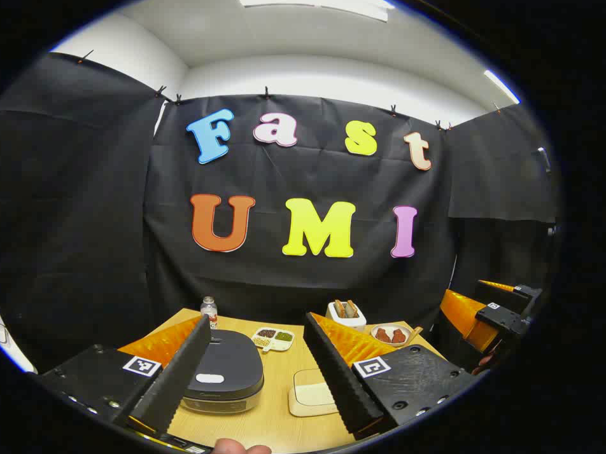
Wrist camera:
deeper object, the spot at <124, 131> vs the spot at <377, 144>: spot at <377, 144>
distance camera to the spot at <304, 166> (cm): 95.5
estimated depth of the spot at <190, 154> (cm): 87.8
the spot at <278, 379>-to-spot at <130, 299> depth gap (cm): 25.1
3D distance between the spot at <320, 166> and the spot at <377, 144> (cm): 38.8
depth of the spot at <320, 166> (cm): 96.3
